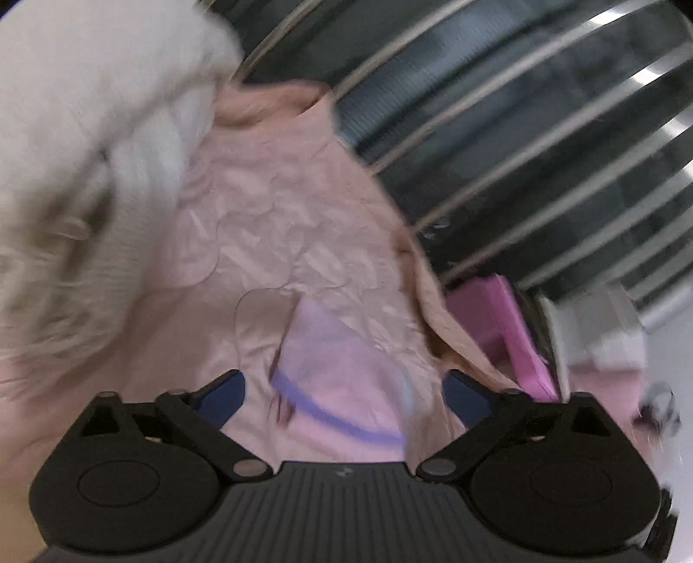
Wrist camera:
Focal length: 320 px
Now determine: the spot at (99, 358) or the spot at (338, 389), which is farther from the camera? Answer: spot at (338, 389)
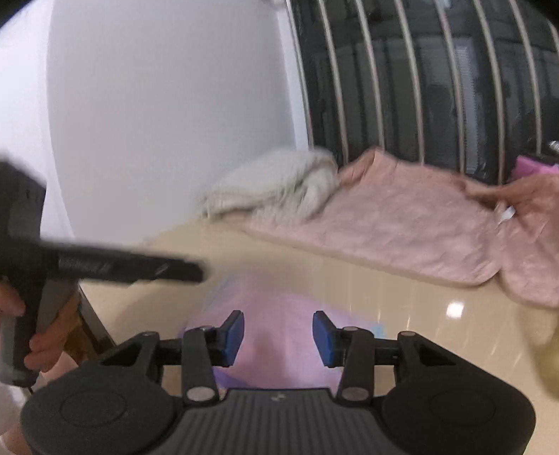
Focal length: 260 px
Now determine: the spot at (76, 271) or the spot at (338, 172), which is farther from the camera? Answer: spot at (338, 172)
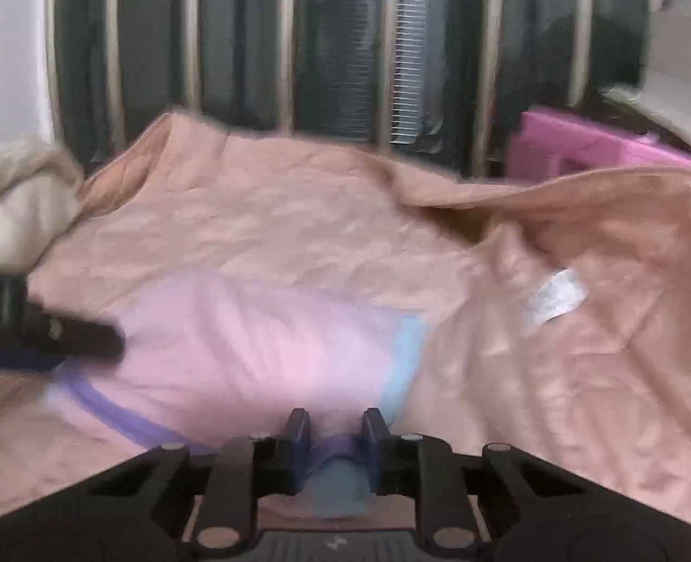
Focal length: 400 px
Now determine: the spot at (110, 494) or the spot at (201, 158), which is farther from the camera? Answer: spot at (201, 158)
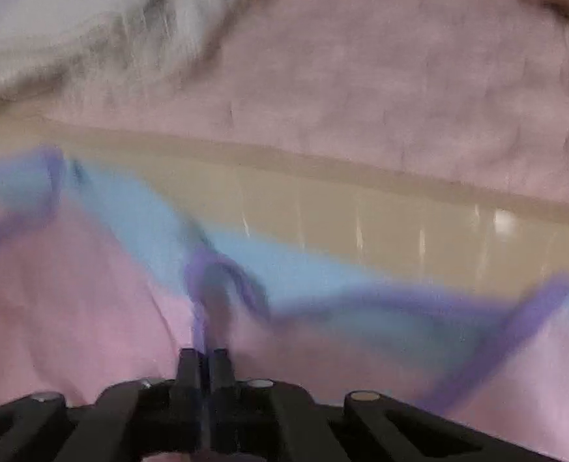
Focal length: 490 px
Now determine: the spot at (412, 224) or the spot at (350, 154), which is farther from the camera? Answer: spot at (350, 154)
